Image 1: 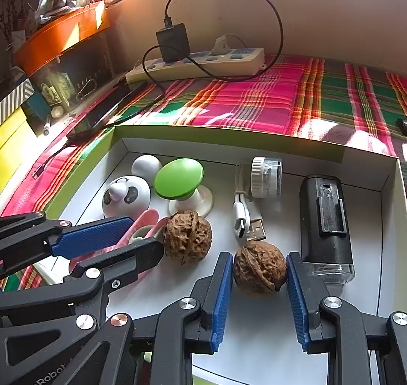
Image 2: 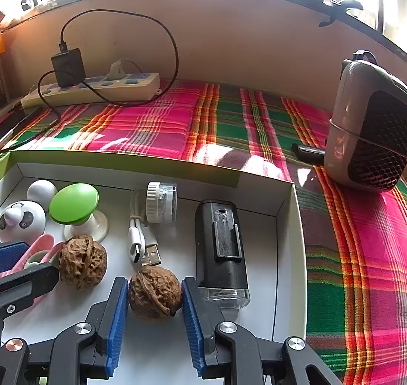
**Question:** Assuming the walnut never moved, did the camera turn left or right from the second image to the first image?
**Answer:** left

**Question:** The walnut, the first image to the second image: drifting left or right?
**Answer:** left

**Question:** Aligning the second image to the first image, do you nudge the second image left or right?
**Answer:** right

